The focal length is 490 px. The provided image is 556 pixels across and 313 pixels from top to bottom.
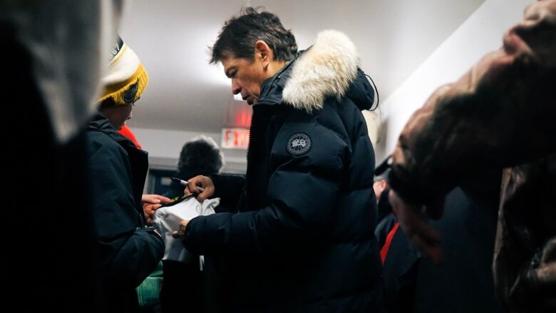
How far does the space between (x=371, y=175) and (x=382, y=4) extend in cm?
200

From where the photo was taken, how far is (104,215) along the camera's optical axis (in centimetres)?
96

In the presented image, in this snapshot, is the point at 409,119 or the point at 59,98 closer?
the point at 59,98

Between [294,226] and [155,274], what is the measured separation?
2.14ft

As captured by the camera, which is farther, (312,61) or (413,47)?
(413,47)

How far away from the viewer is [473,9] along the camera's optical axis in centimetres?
287

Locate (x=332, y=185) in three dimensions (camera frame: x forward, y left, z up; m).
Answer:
(1.06, -0.12, -0.06)

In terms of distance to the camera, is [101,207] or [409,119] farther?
[101,207]

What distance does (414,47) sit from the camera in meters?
3.46

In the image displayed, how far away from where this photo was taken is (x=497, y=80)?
474 mm

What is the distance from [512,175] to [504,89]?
189 millimetres

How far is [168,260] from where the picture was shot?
1.42 metres

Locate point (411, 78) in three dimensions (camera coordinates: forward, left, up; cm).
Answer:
(393, -107, 62)

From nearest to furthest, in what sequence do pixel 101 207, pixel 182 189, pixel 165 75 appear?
pixel 101 207 → pixel 182 189 → pixel 165 75

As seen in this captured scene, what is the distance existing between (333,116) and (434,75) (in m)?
2.49

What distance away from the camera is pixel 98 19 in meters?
0.30

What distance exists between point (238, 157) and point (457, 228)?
208 inches

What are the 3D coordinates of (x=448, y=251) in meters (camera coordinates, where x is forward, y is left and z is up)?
(1.36, -0.47, -0.26)

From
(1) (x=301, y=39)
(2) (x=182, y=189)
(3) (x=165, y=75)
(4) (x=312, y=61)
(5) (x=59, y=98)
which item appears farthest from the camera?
(3) (x=165, y=75)

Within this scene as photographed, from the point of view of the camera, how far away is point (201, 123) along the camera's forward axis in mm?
5863

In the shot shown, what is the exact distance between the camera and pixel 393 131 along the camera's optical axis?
4.23m

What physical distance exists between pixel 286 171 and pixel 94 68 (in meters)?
0.77

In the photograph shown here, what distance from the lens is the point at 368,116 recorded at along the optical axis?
393 cm
